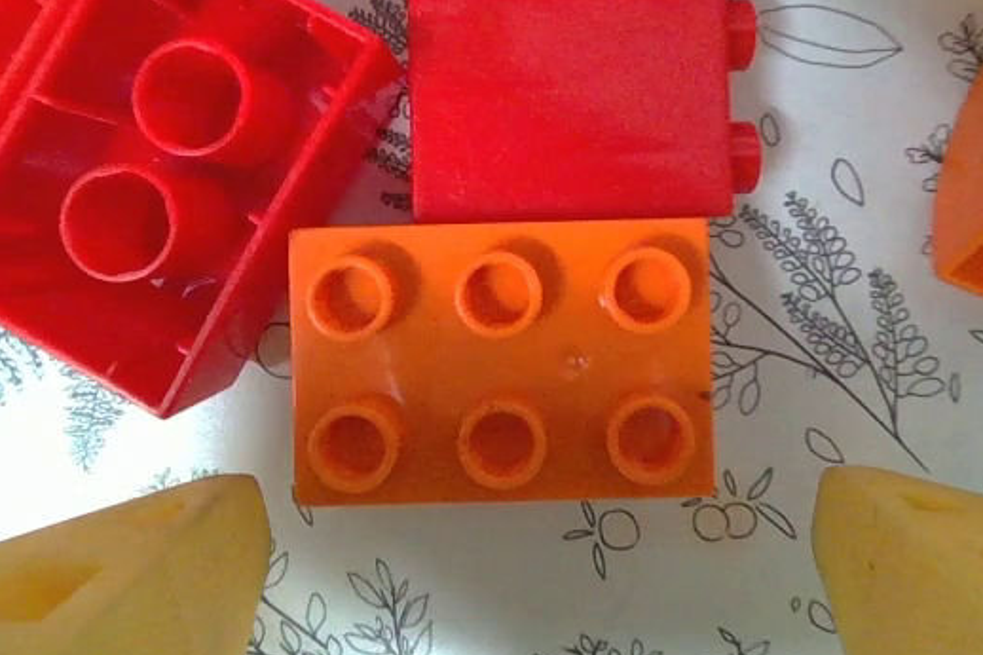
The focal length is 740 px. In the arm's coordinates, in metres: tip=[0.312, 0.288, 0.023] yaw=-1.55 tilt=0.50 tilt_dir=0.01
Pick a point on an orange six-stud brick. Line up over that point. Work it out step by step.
Orange six-stud brick: at (498, 357)
Where the gripper would land: (541, 485)
Error right in the image: about -0.005 m
Error up in the image: about 0.020 m
Image right, in the arm's axes = (cos(yaw), sin(yaw)) = (cos(-1.55), sin(-1.55)) = (0.021, -1.000)
Image up, in the arm's axes = (-sin(yaw), cos(yaw)) = (1.000, 0.021)
Move = error right * image right + error up * image up = -0.005 * (0.021, -1.000) + 0.020 * (1.000, 0.021) = (0.020, 0.005) m
New position = tip + move = (0.312, 0.288) + (0.020, 0.005) = (0.332, 0.293) m
Length of the move = sqrt(0.020^2 + 0.005^2) = 0.021 m
Lined up already (within 0.02 m)? 0.021 >= 0.02, so no
